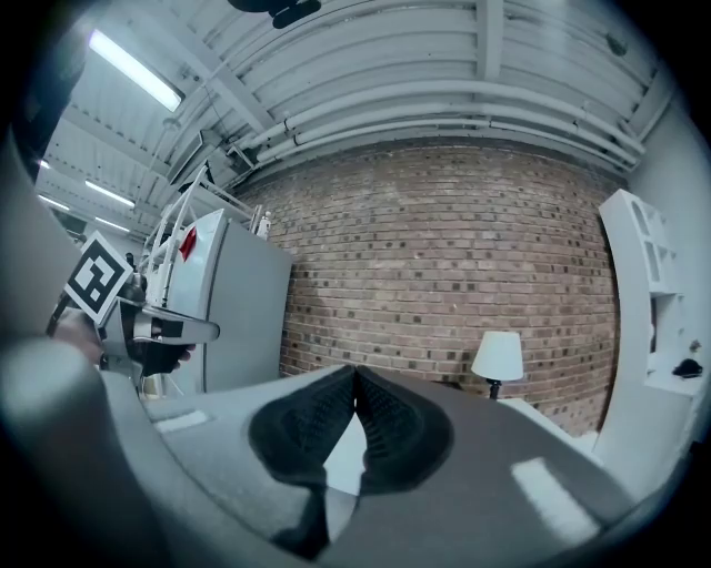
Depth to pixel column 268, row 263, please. 88.8 centimetres
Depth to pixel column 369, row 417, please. 8.8 centimetres
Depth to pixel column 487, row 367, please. 51.0 centimetres
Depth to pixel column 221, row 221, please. 59.1 centimetres
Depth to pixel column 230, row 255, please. 65.7 centimetres
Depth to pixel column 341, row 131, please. 107.5 centimetres
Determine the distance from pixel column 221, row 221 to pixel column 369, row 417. 85.1 centimetres
